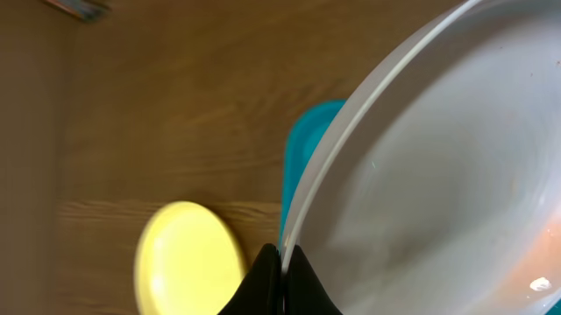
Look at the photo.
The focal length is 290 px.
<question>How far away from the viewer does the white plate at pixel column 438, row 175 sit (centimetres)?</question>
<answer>10.7cm</answer>
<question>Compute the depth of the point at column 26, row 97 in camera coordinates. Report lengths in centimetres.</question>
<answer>55.7cm</answer>
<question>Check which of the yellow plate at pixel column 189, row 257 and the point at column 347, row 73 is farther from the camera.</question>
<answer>the yellow plate at pixel column 189, row 257</answer>
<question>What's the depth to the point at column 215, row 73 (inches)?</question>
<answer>15.6in</answer>
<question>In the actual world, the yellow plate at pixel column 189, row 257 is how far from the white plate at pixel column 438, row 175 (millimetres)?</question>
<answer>344mm</answer>
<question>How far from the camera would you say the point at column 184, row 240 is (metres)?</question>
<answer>0.381m</answer>
